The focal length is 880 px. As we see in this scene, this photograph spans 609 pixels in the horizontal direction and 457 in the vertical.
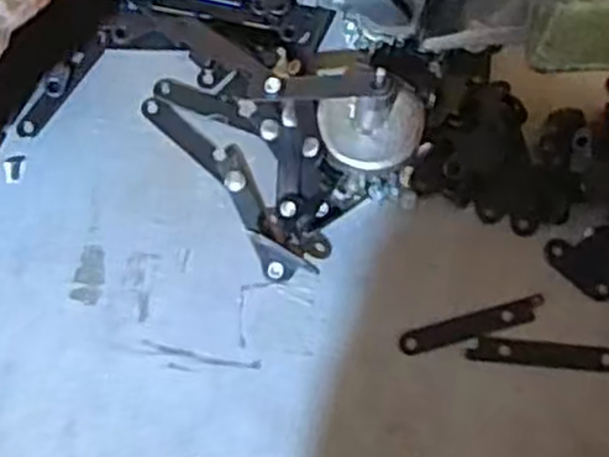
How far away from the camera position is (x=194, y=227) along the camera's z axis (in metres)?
0.331

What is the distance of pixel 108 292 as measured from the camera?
32.8cm

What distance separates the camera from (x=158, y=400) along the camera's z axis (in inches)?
12.60

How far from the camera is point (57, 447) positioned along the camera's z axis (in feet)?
1.039

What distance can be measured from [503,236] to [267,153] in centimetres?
9.5

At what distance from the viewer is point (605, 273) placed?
0.329m

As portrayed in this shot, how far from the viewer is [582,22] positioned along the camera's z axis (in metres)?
0.159

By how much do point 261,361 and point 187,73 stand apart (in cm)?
11.4

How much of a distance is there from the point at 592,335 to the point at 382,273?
0.260ft

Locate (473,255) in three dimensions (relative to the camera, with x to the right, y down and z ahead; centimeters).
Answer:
(6.4, 0.9, 33.4)

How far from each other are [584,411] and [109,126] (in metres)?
0.205

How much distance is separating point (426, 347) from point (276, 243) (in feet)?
0.218

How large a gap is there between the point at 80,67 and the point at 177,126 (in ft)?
0.149

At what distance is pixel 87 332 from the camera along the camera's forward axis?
0.324 m

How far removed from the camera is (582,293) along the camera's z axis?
12.93 inches

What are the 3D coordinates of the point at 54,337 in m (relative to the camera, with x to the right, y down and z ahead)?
(-0.089, 0.038, 0.323)

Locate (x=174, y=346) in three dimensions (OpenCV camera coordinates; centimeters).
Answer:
(-4.6, 4.1, 32.4)

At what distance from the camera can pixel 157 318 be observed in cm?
32.7
